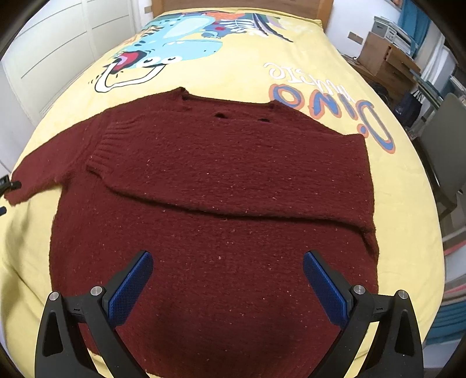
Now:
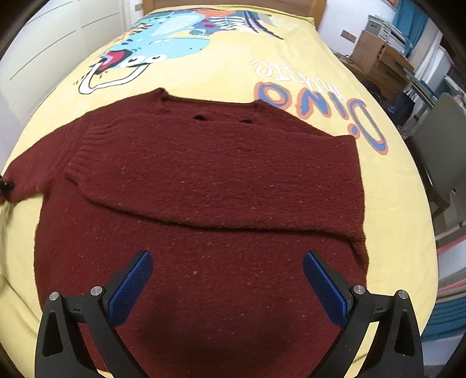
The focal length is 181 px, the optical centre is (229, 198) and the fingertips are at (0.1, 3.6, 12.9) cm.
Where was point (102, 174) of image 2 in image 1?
[125, 166]
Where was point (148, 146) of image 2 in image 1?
[172, 141]
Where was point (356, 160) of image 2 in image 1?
[365, 157]
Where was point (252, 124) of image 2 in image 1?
[269, 123]
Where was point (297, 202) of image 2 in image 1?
[312, 193]
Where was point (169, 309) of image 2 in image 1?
[192, 294]
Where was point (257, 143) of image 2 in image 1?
[275, 139]
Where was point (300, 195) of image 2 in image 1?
[315, 187]
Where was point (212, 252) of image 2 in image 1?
[236, 238]
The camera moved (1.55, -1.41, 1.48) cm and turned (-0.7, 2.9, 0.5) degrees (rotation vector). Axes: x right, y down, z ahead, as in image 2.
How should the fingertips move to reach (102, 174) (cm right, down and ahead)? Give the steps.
Match in image 1: (125, 166)
Lens distortion: too large to triangulate
Depth ≈ 20.3 cm
Right of the camera ≈ -17.8 cm
Down from the camera ≈ -3.4 cm
From the fingertips = (right, down, depth) − fingertips = (-17.8, -3.4, 20.3) − (0.1, 3.6, 12.9) = (-17.9, -7.0, 7.4) cm
Between the fingers? no
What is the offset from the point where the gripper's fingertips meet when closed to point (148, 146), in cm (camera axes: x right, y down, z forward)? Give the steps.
Match in image 1: (172, 141)
Lens distortion: too large to triangulate
Depth ≈ 22.2 cm
Right of the camera ≈ -11.1 cm
Down from the camera ≈ -7.2 cm
From the fingertips = (right, down, depth) − fingertips = (-11.1, -7.2, 22.2) − (0.1, 3.6, 12.9) = (-11.2, -10.8, 9.3) cm
Between the fingers? no
